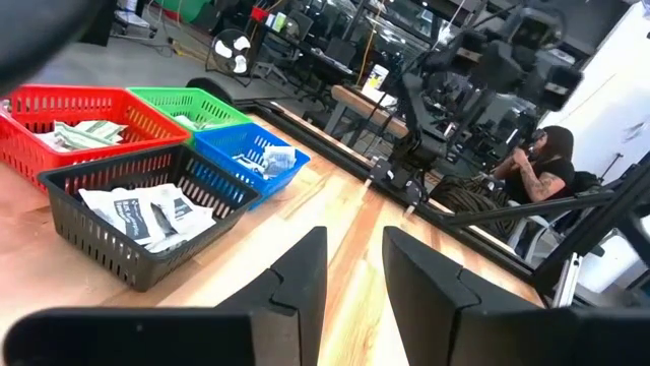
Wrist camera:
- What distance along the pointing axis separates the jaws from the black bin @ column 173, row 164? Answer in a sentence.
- Along the tool axis, the black bin @ column 173, row 164 sits beyond the tool tip by 24.8 cm.
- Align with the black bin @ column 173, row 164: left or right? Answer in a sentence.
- The side of the gripper that the black bin @ column 173, row 164 is on is the left.
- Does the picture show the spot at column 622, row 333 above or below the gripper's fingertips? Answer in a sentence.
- In the picture, the spot at column 622, row 333 is below the gripper's fingertips.
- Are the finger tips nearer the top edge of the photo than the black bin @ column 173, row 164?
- No.
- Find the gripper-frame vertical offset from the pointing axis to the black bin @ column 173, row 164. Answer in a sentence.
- The TCP, moving up or down in the tool frame to center on the black bin @ column 173, row 164, needs to go 4.4 cm down.
